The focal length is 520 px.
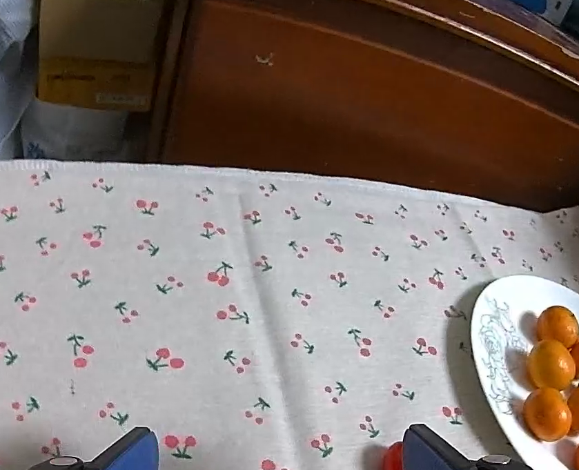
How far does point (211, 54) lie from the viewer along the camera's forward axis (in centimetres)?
37.3

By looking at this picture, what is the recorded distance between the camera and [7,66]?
48.0 centimetres

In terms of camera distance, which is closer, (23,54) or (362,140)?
(362,140)

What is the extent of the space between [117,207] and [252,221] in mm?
86

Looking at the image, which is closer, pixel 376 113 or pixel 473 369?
pixel 473 369

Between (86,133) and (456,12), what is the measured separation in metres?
0.397

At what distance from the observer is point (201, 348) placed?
0.251 metres

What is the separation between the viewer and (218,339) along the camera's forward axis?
0.257 meters

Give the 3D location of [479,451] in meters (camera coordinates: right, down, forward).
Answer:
(0.106, 0.116, 0.253)

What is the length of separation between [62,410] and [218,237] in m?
0.143

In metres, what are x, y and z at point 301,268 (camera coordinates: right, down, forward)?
(0.008, 0.020, 0.314)

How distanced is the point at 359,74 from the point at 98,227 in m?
0.229

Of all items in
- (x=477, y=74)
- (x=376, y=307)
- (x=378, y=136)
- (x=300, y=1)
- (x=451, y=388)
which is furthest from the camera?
(x=378, y=136)

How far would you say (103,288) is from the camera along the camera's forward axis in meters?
0.259

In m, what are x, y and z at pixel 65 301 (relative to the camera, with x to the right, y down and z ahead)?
(-0.114, 0.032, 0.245)

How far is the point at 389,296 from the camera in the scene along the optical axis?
320mm

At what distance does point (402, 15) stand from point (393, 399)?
27.1cm

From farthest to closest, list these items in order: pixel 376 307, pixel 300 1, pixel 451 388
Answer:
pixel 300 1, pixel 376 307, pixel 451 388

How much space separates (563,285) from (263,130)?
0.292 metres

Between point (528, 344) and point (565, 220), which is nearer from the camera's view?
point (528, 344)

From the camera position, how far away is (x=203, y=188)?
13.42 inches

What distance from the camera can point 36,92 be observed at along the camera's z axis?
50.8 cm

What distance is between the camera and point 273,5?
0.349 metres
